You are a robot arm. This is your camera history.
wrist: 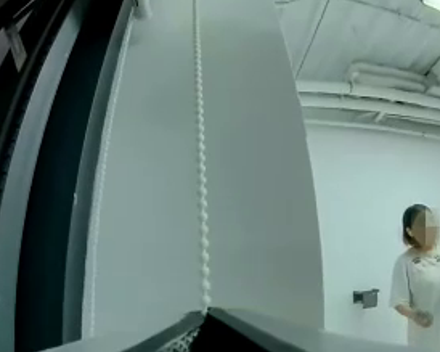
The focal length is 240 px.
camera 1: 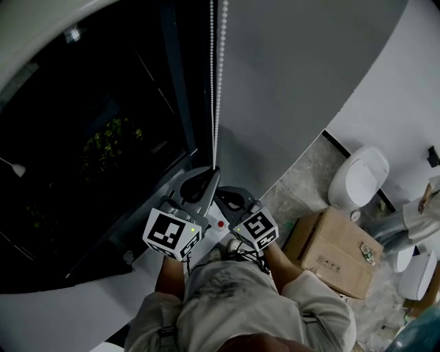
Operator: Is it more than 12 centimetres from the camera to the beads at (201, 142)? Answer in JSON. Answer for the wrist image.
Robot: {"result": true}
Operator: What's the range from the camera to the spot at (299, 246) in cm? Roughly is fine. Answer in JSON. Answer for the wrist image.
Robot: {"result_cm": 22}
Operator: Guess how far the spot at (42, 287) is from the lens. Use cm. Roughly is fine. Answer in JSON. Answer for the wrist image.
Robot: {"result_cm": 16}
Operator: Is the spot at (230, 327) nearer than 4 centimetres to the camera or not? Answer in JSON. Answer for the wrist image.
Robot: {"result": false}
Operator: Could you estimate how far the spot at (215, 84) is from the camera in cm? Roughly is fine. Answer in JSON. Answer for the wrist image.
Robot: {"result_cm": 28}
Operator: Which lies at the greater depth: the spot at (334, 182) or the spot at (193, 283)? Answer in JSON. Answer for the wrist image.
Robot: {"result": "spot at (334, 182)"}
